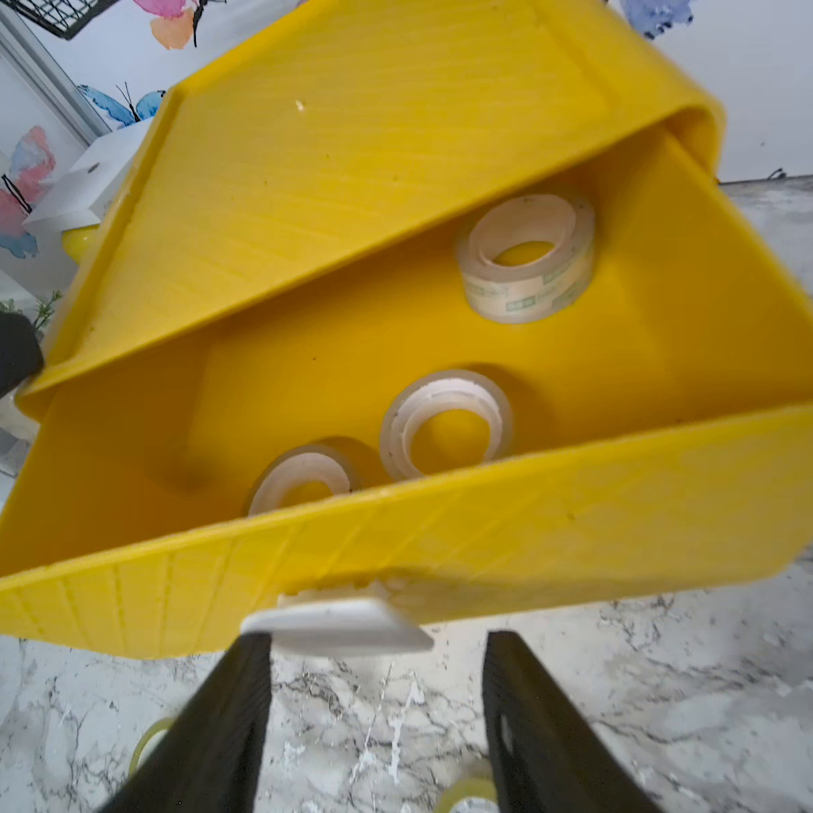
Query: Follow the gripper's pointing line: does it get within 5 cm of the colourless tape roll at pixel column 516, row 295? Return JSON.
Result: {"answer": false}
